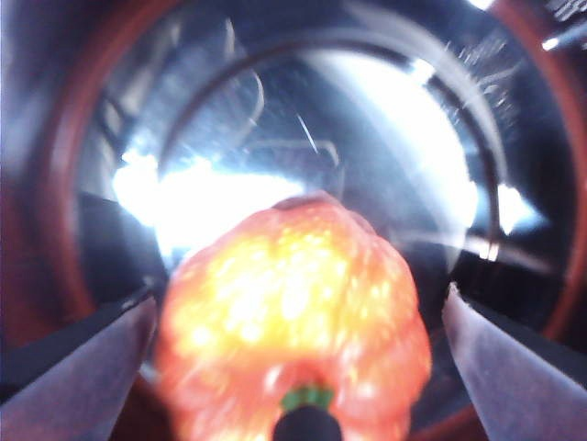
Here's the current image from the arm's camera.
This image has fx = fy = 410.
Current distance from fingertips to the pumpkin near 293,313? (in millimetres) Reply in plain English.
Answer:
Right now, the pumpkin near 293,313 is 37 mm from the gripper tips.
